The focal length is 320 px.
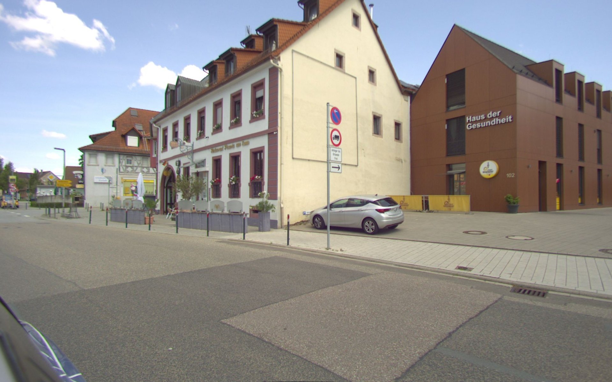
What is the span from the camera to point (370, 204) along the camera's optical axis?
40.0 feet

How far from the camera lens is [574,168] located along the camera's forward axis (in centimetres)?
2096

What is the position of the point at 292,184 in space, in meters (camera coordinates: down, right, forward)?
(-0.26, -0.43, 15.29)

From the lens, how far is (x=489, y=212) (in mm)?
15275

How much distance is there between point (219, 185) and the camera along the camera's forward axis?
19148 millimetres

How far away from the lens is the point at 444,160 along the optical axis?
21015mm

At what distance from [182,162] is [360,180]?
1301 centimetres

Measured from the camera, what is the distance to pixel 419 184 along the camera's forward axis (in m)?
22.6

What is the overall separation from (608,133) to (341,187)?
22.5m

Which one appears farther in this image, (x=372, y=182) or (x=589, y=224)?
(x=372, y=182)

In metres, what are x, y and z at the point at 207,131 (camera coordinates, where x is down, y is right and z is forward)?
(-3.59, -5.87, 20.05)

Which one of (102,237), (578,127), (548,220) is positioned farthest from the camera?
(578,127)

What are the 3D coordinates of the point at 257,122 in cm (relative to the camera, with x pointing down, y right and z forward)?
(-330, -222, 1600)

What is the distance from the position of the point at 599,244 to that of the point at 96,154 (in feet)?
159

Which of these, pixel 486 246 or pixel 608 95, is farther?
pixel 608 95

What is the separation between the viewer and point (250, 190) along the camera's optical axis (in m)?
16.3

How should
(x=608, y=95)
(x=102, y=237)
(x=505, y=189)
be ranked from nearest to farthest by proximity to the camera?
(x=102, y=237)
(x=505, y=189)
(x=608, y=95)

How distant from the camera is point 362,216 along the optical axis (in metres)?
12.3

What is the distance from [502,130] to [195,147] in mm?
18742

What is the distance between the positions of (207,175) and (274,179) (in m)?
7.14

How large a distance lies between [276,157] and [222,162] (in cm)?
503

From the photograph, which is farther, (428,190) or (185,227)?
(428,190)

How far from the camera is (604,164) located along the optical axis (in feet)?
78.5
